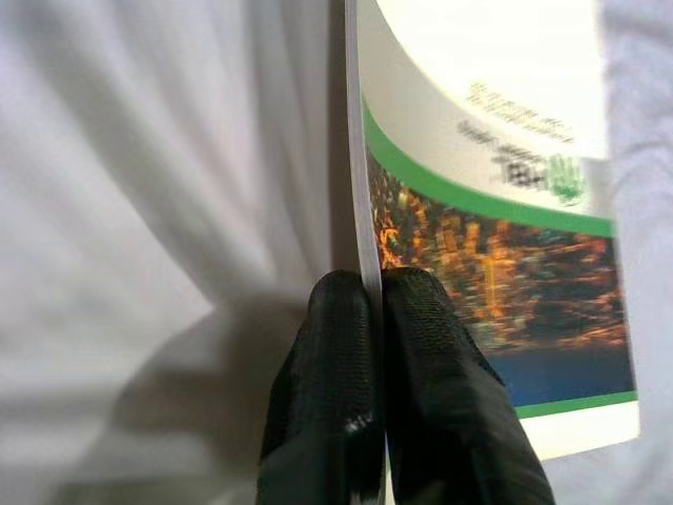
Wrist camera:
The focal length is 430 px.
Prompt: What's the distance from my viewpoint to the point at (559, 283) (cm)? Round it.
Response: Roughly 16 cm

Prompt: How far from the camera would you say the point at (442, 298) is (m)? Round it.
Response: Roughly 0.08 m

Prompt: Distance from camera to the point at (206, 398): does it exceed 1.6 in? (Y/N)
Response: Y

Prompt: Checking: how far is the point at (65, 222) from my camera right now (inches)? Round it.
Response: Roughly 3 in

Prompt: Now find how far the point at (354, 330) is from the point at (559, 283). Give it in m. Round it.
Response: Roughly 0.12 m

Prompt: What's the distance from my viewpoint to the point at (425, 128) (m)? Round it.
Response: Roughly 0.13 m

